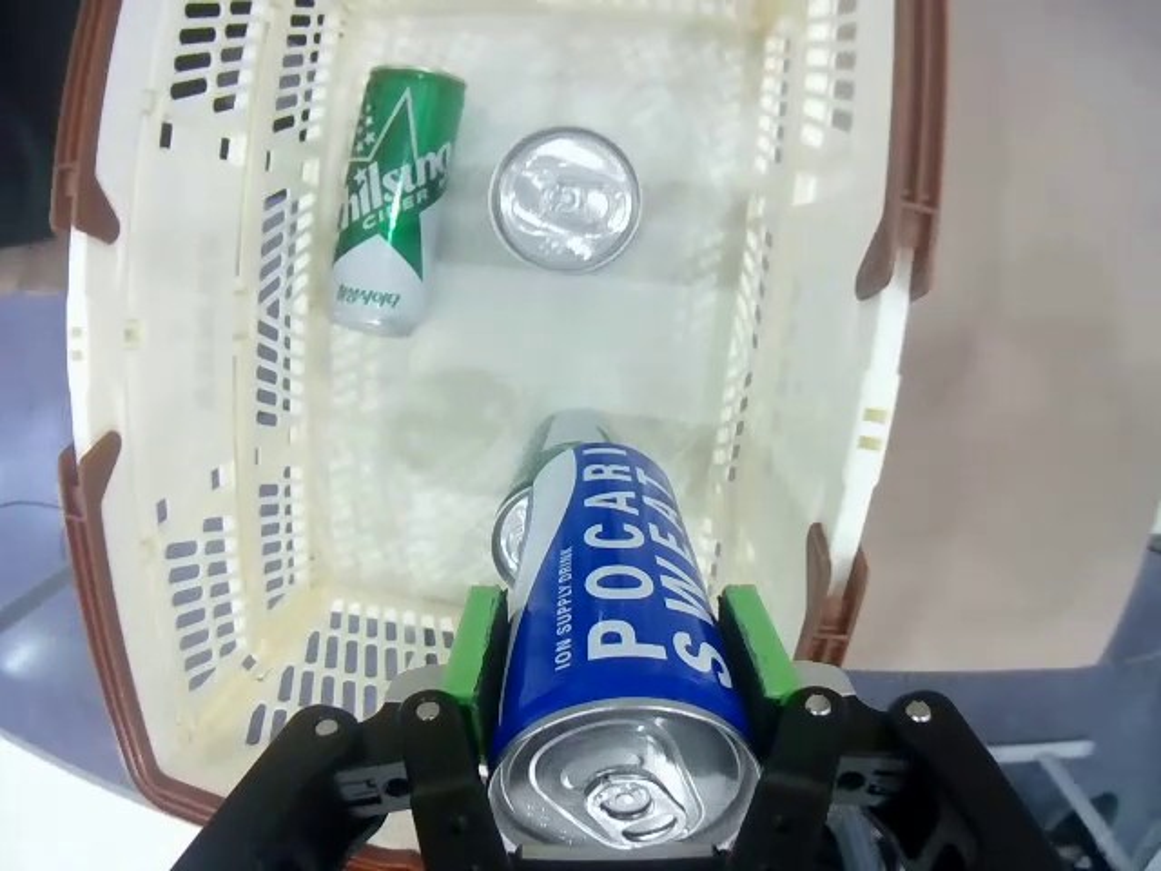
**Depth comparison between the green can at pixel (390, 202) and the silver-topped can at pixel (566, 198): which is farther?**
the green can

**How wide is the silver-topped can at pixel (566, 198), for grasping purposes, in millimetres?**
around 52 mm

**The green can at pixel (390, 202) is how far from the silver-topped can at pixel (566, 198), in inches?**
around 4.7 in

